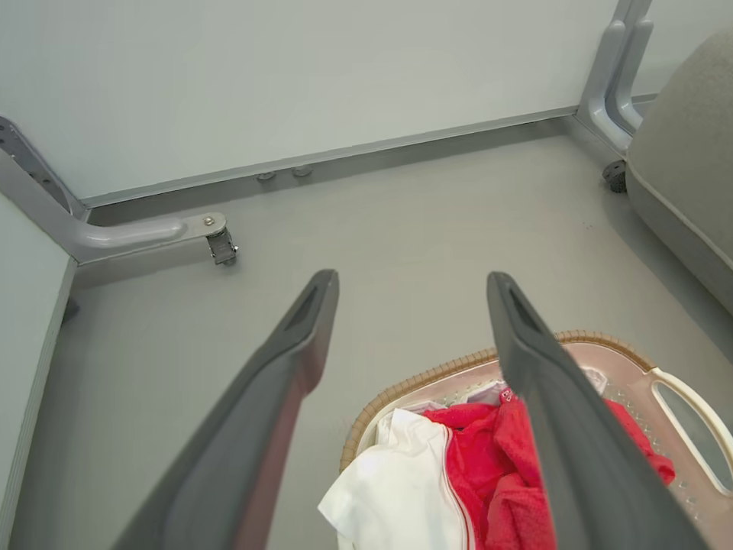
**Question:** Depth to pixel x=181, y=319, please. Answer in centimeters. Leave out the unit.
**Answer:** 57.7

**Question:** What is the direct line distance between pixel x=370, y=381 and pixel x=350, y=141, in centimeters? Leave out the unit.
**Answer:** 41.5

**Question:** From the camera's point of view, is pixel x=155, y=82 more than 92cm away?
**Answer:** no

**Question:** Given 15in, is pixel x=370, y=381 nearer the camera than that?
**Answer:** no

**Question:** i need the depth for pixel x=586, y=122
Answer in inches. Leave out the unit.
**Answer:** 27.5

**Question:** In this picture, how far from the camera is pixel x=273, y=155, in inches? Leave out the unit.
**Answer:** 25.6

